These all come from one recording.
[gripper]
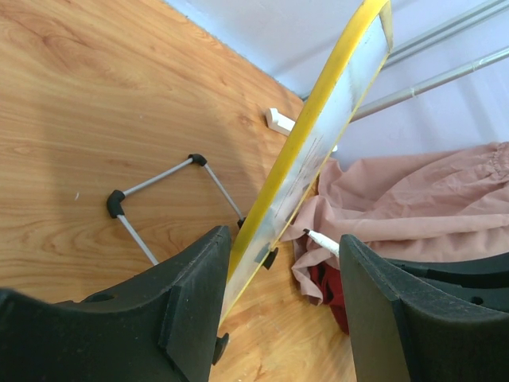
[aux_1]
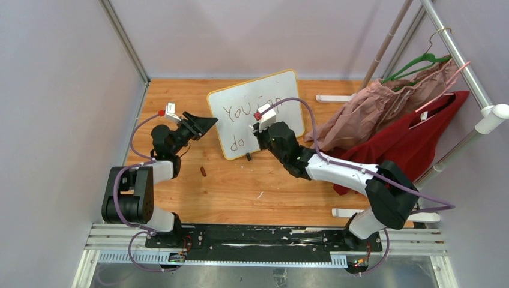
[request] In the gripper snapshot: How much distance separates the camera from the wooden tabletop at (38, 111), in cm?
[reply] Approximately 27.4cm.
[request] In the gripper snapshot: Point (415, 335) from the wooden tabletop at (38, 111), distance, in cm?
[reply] I'd say 30.1cm.
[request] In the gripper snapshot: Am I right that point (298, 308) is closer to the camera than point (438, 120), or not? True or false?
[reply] true
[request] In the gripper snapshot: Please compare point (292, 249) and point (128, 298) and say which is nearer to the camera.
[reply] That's point (128, 298).
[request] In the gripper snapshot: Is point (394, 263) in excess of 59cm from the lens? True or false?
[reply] false
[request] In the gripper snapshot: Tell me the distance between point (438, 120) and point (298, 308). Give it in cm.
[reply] About 59.7cm, straight-line.
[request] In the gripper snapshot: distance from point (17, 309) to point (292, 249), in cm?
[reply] Around 53.0cm.
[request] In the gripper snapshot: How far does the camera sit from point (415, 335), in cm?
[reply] That's 5.9cm.
